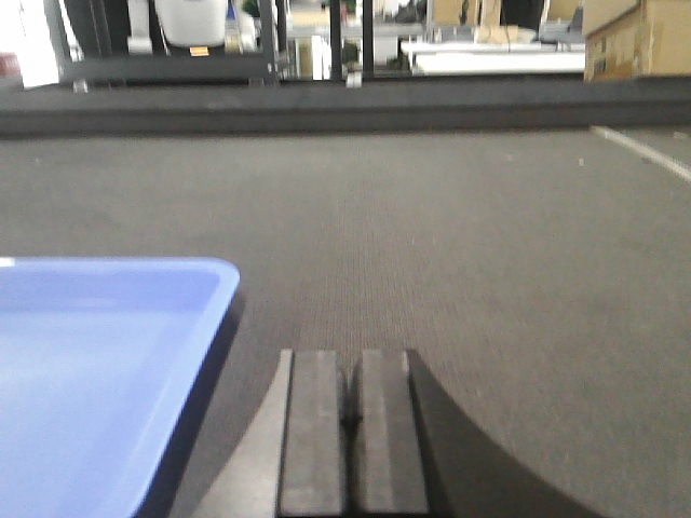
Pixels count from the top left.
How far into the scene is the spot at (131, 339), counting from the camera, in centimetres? Around 37.6 centimetres.
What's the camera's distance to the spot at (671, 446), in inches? About 11.0 inches.
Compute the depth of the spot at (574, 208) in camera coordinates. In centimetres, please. 60.8 centimetres from the camera.
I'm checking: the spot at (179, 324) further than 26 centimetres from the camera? yep
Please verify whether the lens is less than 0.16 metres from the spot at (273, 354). nope
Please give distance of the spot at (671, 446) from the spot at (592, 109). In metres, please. Somewhere around 0.919 metres.
